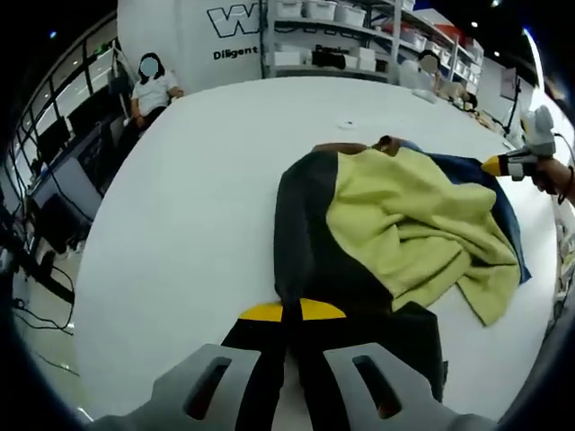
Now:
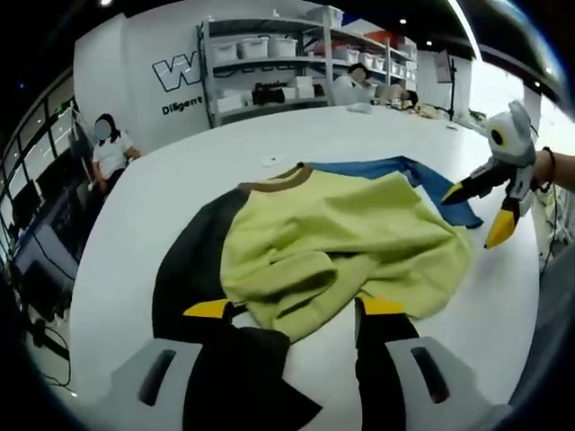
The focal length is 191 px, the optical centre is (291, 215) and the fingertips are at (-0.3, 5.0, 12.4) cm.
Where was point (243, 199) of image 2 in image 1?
[333, 162]
